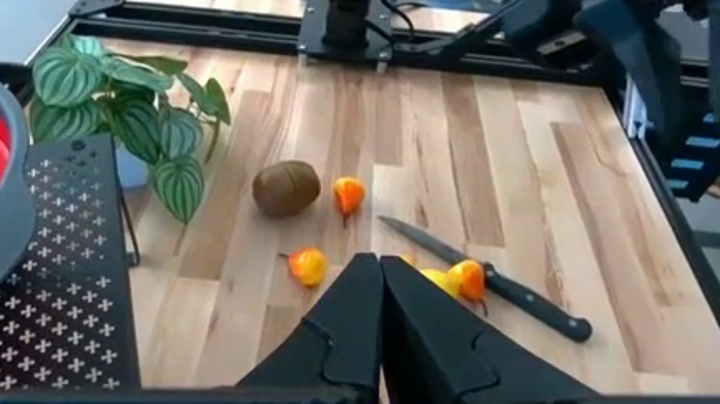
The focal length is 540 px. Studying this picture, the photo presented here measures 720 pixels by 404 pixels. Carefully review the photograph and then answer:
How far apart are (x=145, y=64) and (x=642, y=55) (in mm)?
462

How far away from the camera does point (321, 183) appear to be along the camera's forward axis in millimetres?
571

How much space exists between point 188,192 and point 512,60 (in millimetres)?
498

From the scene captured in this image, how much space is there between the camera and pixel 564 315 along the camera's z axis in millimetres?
474

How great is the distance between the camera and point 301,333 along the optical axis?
7.3cm

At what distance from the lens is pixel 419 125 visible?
65.8cm

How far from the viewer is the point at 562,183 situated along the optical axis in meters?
0.613

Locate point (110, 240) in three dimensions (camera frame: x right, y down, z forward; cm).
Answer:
(-15.2, 2.3, 32.0)

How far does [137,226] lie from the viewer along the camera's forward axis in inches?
19.71

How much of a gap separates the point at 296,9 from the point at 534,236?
500 millimetres

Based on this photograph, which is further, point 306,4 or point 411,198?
point 306,4

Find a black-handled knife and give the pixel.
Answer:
[494, 286]

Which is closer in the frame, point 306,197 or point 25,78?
point 306,197

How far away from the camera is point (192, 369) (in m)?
0.411

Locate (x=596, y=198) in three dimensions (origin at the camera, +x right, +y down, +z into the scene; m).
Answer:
(0.257, -0.004, 0.602)

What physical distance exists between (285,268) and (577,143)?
0.399 meters

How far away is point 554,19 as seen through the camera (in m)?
0.316

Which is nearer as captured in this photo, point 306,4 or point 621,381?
point 621,381
